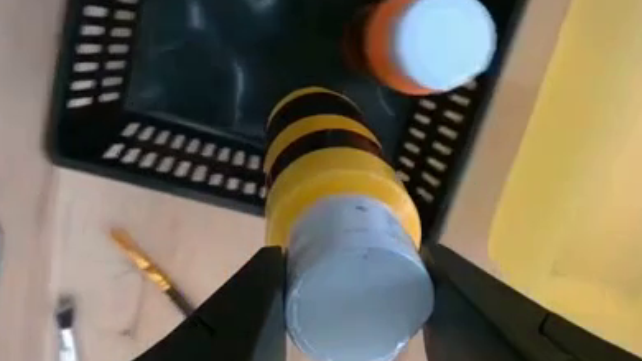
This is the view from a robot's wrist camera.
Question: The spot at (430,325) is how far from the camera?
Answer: About 9.5 centimetres.

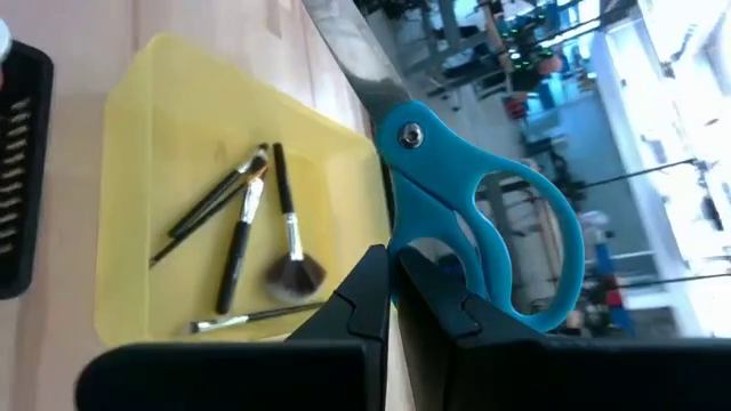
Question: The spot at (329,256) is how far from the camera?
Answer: About 40.5 centimetres.

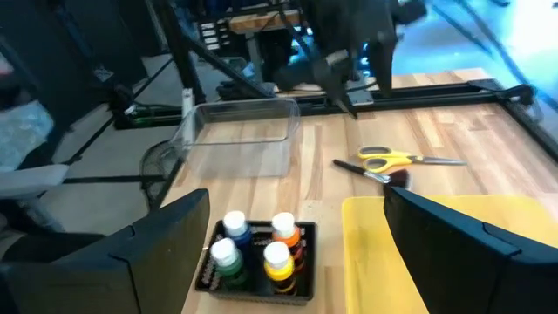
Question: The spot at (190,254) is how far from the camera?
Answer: About 8.8 centimetres.

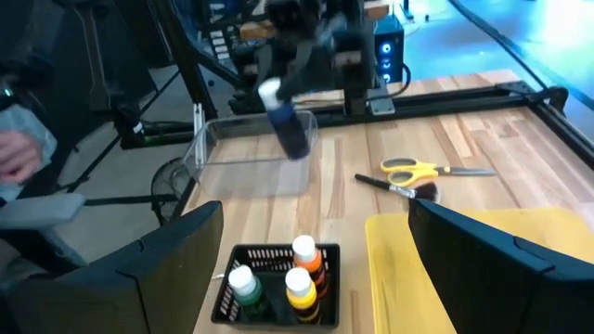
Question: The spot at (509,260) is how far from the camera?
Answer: About 6.5 centimetres.

